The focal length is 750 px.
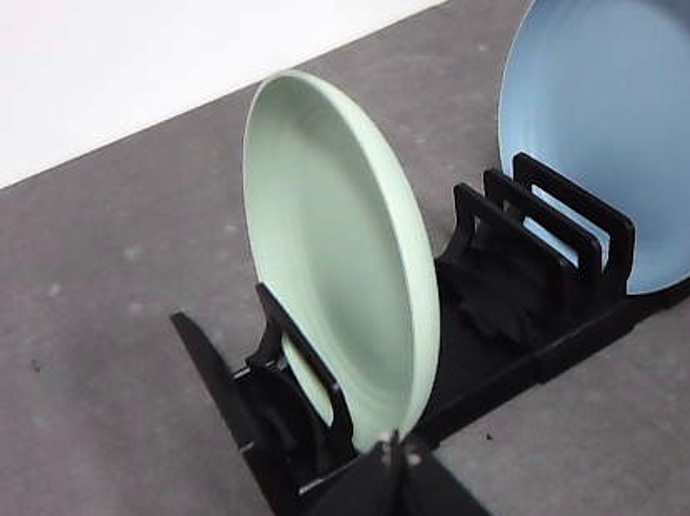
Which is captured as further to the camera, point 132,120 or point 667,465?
point 132,120

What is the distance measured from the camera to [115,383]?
0.52 meters

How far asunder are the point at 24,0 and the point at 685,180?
1.856 feet

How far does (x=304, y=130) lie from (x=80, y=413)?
0.24 meters

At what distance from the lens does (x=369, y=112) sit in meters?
0.71

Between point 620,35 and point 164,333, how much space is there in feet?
1.19

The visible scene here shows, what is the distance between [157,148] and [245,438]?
0.46 metres

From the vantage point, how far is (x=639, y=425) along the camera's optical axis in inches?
15.57

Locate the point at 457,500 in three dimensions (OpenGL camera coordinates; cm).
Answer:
(1.5, -3.3, -10.1)

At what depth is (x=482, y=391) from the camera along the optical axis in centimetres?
41.6

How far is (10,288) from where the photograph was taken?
62.8 cm

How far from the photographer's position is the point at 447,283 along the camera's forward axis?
0.49 meters

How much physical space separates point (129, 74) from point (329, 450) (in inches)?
19.36

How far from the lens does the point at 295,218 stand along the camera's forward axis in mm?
465

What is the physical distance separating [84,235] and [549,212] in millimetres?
411

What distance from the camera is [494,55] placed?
0.74m

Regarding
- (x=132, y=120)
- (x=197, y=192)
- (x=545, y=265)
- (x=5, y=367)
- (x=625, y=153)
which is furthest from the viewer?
(x=132, y=120)

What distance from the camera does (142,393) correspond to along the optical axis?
505mm

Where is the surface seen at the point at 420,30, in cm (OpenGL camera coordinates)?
(8.1, 24.1, -81.8)

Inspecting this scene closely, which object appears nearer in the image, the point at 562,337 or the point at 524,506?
the point at 524,506

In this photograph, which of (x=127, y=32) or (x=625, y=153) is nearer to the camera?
(x=625, y=153)

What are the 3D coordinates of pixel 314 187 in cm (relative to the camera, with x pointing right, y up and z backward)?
(-1.7, 4.0, -43.2)

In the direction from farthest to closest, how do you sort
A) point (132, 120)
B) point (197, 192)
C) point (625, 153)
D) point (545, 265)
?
point (132, 120)
point (197, 192)
point (625, 153)
point (545, 265)
